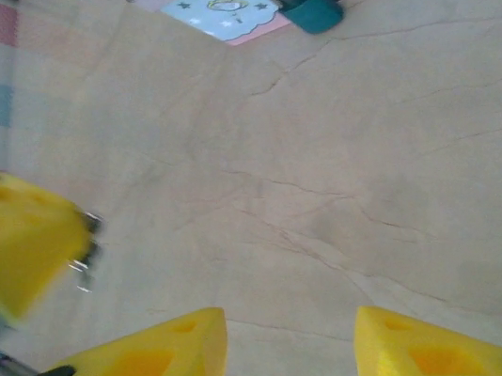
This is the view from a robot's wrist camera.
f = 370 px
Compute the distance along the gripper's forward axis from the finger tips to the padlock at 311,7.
0.136 metres
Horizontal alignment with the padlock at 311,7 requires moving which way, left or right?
right
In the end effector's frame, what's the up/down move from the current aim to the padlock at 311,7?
up: 0.071 metres
